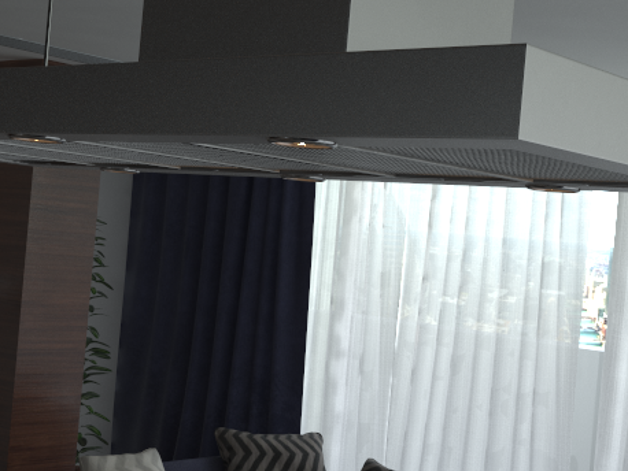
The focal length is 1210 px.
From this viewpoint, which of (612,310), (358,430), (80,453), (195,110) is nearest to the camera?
(195,110)

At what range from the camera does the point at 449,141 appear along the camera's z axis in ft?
2.66

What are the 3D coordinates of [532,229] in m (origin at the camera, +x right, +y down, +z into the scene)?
(1.12, -0.03, 6.26)

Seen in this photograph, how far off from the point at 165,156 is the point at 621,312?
488 cm

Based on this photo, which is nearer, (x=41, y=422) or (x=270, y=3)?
(x=270, y=3)

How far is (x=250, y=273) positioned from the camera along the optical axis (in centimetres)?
737

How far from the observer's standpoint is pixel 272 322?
7.33m

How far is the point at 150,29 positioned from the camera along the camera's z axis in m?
1.12

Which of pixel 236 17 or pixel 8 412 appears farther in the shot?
pixel 8 412

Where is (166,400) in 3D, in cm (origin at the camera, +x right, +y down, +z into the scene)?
(-95, 106, 776)

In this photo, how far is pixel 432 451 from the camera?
6604mm

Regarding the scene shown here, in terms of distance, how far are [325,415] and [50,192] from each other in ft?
6.76

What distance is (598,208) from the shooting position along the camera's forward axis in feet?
20.2

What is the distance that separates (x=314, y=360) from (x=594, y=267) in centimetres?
180

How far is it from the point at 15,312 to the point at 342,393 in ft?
6.43

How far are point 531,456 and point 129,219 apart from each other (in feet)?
10.8

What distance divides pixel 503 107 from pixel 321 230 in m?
6.43

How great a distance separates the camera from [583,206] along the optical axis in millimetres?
6091

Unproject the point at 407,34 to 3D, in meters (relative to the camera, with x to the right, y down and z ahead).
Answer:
(0.08, -0.17, 1.03)

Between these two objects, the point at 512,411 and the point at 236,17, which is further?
the point at 512,411

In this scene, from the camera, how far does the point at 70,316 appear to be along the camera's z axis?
6.46m

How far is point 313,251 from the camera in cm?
719

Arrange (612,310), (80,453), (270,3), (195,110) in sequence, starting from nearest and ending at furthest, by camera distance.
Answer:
(195,110) < (270,3) < (612,310) < (80,453)
